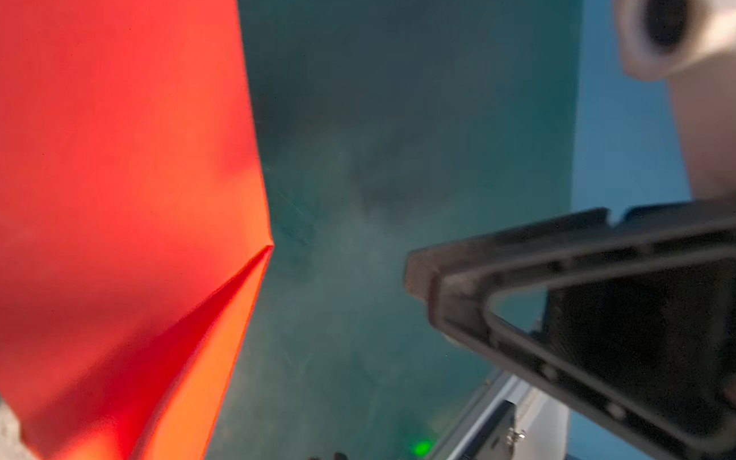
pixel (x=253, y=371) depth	16 cm
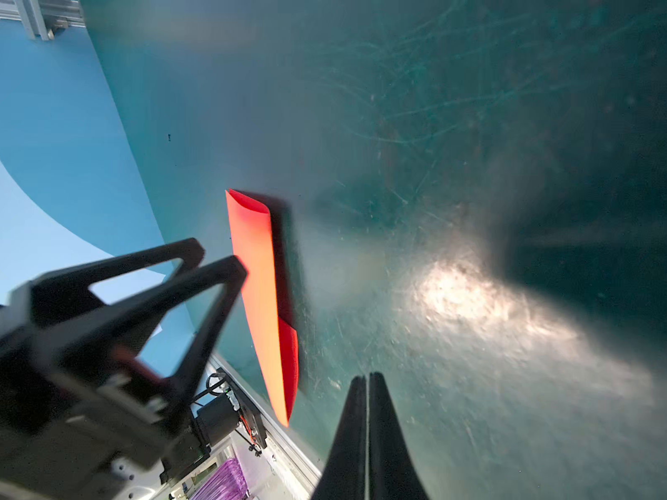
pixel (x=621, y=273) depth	7 cm
